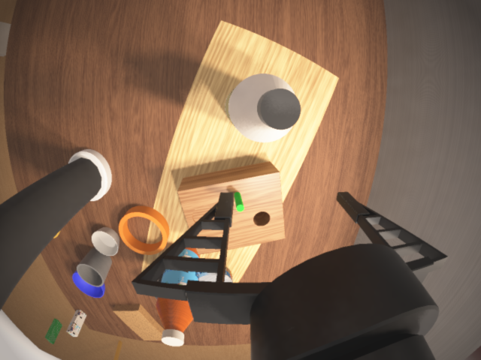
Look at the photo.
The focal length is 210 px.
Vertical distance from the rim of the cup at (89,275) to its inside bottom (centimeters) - 6 centimeters
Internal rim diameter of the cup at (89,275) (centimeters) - 6 centimeters
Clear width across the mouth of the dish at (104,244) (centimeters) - 6 centimeters
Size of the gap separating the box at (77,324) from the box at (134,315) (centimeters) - 18 centimeters
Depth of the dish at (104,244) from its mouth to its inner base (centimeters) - 2 centimeters
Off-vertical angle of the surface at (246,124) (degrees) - 31°
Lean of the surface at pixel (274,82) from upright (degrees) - 31°
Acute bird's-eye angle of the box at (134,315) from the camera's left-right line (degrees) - 76°
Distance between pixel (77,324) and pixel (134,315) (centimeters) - 24 centimeters
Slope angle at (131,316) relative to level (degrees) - 0°
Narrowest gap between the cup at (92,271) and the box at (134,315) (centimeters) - 13 centimeters
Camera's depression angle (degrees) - 69°
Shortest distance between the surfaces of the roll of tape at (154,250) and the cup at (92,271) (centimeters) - 8 centimeters
